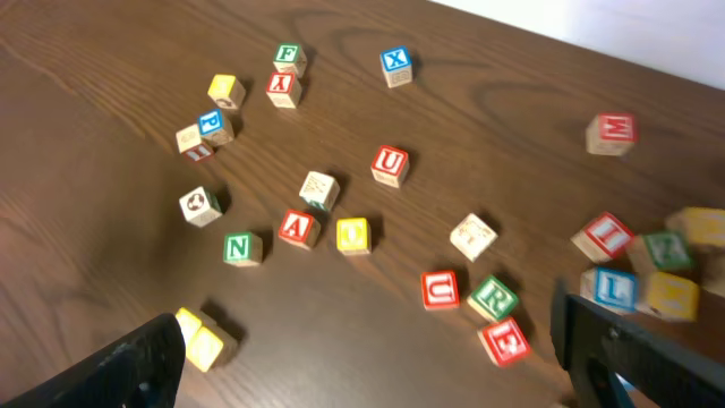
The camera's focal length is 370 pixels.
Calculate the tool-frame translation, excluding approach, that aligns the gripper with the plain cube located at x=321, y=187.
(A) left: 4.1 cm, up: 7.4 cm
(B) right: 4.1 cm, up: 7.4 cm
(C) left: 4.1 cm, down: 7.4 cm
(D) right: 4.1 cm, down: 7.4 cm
C
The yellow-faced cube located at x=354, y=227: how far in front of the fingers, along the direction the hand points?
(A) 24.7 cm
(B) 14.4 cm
A
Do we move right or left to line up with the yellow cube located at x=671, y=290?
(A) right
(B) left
A
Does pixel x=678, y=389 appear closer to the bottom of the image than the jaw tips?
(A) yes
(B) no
A
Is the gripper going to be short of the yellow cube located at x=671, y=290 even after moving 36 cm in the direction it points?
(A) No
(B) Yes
A
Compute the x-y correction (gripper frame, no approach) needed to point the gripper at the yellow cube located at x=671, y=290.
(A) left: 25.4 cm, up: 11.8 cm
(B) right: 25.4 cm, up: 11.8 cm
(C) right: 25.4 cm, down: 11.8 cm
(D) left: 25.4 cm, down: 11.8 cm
C
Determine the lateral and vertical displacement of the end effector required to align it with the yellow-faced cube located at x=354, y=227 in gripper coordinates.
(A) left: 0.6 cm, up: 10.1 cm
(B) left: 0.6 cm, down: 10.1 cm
B
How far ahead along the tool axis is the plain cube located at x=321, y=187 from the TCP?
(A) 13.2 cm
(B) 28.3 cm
B
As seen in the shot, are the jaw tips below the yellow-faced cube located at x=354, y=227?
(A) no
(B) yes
B
